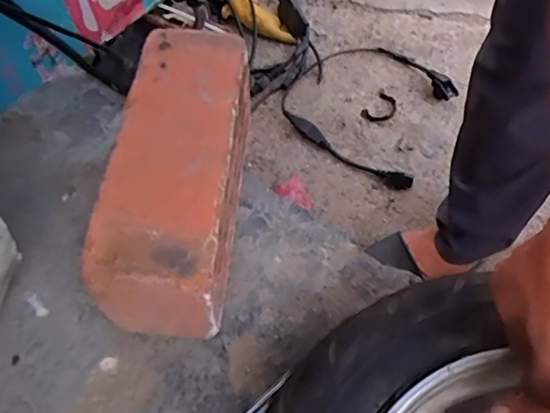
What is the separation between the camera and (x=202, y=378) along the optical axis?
420 mm

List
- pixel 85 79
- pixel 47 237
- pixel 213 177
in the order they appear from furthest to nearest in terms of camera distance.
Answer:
1. pixel 85 79
2. pixel 47 237
3. pixel 213 177

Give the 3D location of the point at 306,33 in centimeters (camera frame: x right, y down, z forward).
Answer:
(6.4, -35.6, 110.2)

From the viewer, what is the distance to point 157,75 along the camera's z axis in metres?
0.428

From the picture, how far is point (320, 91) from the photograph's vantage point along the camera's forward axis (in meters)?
1.083

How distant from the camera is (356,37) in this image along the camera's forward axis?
1157 mm

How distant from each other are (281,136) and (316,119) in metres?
0.078

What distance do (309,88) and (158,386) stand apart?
78.0 centimetres

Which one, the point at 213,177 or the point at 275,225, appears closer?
the point at 213,177

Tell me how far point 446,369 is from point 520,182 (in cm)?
42.4

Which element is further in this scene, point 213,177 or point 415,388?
point 213,177

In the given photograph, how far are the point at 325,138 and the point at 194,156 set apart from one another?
64.4cm

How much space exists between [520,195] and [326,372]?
1.590ft

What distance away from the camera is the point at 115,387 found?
416 mm

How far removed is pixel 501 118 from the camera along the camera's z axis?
60.9 cm

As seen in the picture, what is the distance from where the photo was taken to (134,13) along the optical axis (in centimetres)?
62.0

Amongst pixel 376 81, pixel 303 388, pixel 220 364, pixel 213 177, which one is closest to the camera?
pixel 303 388

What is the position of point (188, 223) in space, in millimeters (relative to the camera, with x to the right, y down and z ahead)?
(-58, 11, 360)

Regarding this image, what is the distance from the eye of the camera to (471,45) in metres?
1.141

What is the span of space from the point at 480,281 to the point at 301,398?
14.7 cm

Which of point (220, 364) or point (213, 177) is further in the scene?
point (220, 364)

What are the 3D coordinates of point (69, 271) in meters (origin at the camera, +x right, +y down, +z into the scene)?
(-0.175, 0.055, 0.464)

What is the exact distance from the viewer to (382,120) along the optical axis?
104.2 cm
